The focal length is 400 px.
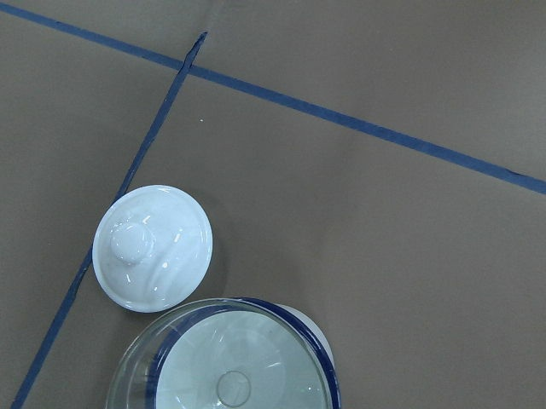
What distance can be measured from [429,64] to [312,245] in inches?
7.25

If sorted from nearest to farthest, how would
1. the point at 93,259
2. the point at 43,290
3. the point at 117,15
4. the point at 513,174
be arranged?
the point at 513,174 → the point at 93,259 → the point at 43,290 → the point at 117,15

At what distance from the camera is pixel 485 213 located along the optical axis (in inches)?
12.07

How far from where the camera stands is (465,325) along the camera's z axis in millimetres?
294

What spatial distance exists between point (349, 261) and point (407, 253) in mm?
45

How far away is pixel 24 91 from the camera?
1.342 ft

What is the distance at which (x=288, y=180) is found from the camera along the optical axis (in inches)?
13.38

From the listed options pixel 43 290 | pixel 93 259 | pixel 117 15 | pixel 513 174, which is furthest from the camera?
pixel 117 15

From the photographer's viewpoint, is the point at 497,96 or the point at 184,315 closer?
the point at 184,315

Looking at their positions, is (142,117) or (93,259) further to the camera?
(142,117)

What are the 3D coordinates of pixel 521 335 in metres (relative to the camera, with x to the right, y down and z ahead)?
(0.180, 0.093, 0.286)

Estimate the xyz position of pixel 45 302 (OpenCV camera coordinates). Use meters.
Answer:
(-0.205, 0.086, 0.357)

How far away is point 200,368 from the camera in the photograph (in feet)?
0.70

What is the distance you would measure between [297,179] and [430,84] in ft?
0.45

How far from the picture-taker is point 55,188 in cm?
37.9

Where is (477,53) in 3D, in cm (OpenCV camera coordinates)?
(17.1, -12.9, 33.2)

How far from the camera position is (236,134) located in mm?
357

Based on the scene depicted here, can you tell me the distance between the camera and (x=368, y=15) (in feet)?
1.17

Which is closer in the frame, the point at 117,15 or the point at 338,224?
the point at 338,224

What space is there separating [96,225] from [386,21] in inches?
12.56

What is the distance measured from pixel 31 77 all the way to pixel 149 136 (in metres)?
0.16

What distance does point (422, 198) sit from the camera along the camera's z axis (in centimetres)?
31.7

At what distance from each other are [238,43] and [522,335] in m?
0.34
